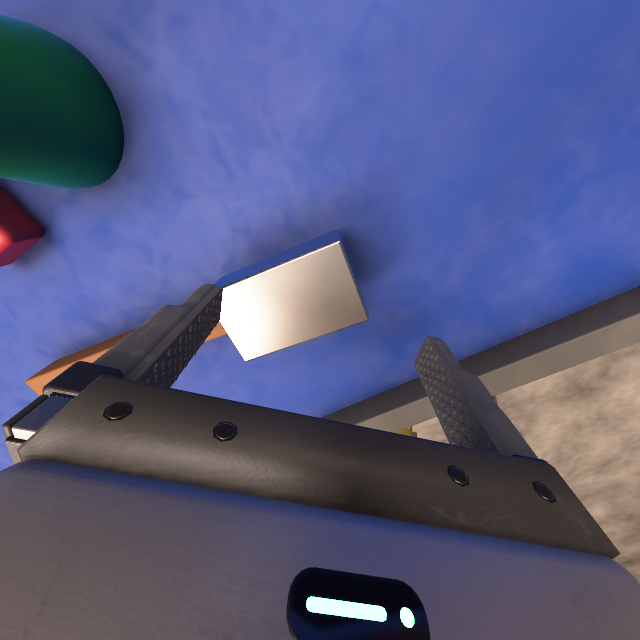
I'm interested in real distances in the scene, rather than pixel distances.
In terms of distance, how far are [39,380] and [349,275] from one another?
0.30m

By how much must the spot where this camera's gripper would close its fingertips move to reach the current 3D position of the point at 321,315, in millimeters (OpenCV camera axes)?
(-1, -7, 40)

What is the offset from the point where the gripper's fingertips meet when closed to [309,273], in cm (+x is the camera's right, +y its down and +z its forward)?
(-0.9, -3.4, 2.6)

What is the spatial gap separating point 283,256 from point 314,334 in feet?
0.19

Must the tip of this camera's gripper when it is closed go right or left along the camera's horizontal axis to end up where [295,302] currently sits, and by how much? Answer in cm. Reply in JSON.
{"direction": "left", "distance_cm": 1.9}

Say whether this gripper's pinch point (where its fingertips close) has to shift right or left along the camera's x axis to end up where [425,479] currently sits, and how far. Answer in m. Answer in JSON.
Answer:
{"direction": "right", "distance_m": 0.020}

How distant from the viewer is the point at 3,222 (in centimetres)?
20.1

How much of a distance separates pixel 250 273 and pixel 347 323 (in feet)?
0.24

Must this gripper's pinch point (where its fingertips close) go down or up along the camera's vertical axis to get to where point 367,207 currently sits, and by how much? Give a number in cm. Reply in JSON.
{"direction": "up", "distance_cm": 9.1}

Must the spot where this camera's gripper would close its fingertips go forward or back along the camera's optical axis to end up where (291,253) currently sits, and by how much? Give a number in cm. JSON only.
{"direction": "forward", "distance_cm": 3.7}

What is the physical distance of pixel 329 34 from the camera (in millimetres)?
171

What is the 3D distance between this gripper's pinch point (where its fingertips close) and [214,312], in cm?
5.7

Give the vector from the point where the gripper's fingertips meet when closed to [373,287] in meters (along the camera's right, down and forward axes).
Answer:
(0.045, -0.033, 0.093)

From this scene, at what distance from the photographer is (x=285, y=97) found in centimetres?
18.6

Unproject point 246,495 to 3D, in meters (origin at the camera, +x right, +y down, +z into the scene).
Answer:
(-0.012, 0.030, 0.047)

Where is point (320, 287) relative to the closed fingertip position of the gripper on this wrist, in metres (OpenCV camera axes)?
(-0.002, -0.025, 0.030)

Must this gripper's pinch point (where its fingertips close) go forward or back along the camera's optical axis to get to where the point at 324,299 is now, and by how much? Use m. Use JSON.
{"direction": "forward", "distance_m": 0.034}

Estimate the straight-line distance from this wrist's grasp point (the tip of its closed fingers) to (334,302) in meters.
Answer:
0.04

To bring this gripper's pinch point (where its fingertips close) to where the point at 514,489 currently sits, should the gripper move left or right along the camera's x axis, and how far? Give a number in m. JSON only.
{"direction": "right", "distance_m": 0.040}

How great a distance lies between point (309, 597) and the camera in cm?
3.6
